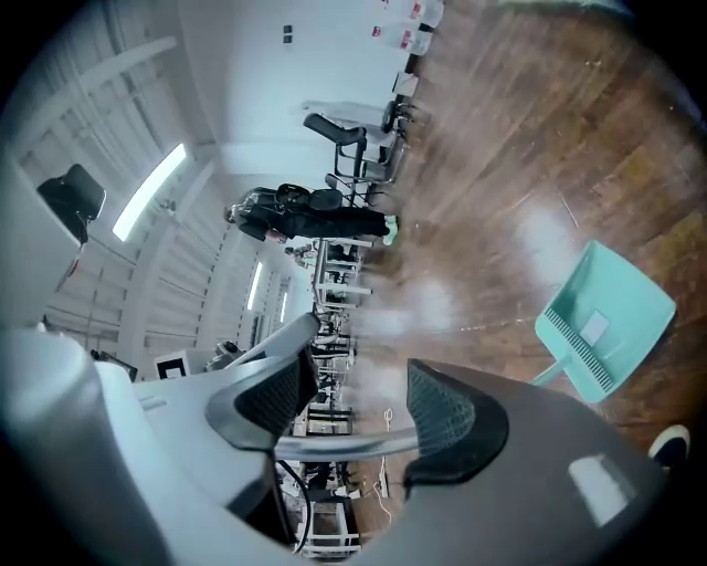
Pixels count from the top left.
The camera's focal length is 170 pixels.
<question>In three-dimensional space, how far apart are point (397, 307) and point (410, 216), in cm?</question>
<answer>approx. 67.1 centimetres</answer>
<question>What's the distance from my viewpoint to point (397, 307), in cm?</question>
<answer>approx. 121.3 centimetres</answer>
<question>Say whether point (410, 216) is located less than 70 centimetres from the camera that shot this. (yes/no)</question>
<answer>no</answer>
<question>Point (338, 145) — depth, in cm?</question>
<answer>approx. 116.7 centimetres</answer>
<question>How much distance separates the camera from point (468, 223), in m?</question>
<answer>approx. 0.556 metres</answer>
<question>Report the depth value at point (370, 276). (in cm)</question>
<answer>approx. 214.9 centimetres</answer>
